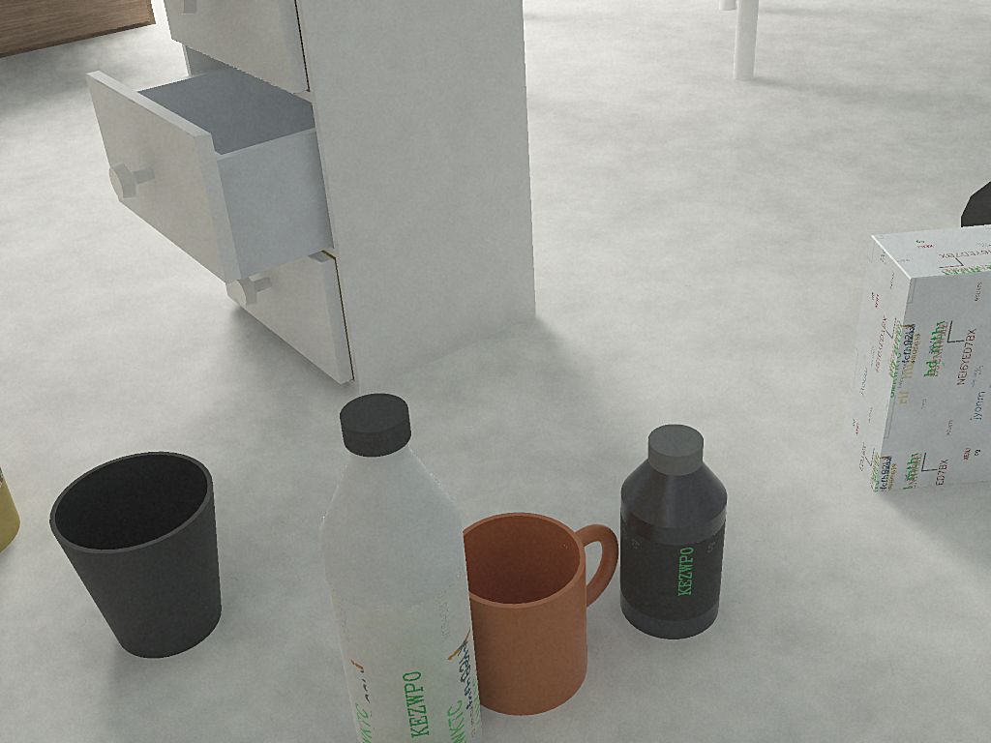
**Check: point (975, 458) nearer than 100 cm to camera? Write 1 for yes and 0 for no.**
1

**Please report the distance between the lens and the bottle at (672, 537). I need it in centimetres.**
58.1 cm

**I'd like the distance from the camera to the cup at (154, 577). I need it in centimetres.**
59.0 cm

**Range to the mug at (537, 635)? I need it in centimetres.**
55.2 cm

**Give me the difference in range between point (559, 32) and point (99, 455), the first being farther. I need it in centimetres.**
92.5 cm

